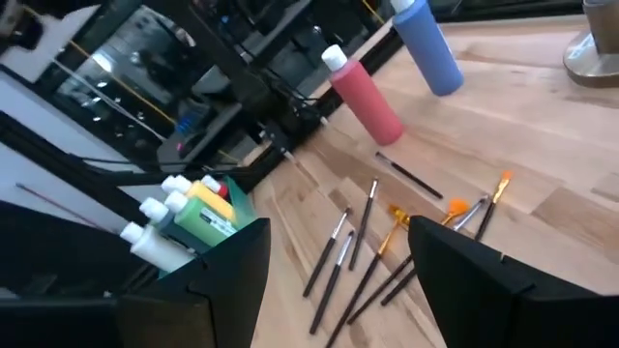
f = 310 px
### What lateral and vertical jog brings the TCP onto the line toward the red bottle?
right: 0.062m, up: 0.002m

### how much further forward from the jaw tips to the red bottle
around 0.354m

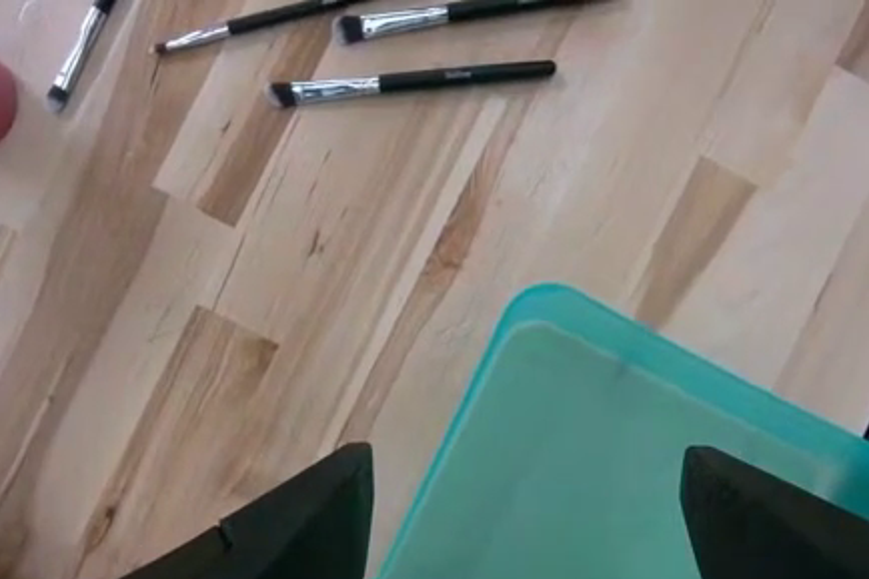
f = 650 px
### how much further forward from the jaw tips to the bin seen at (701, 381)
around 0.194m

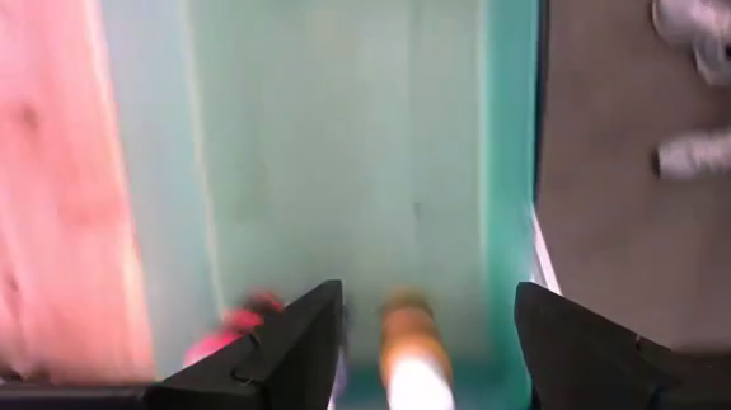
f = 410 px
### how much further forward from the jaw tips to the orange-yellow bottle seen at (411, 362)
around 0.061m

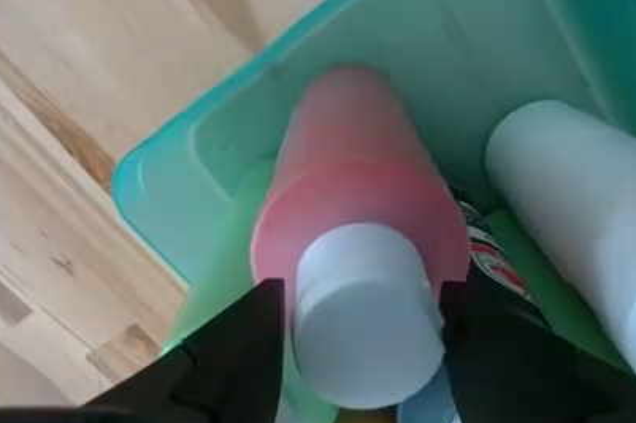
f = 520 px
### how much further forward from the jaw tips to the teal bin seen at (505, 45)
around 0.140m

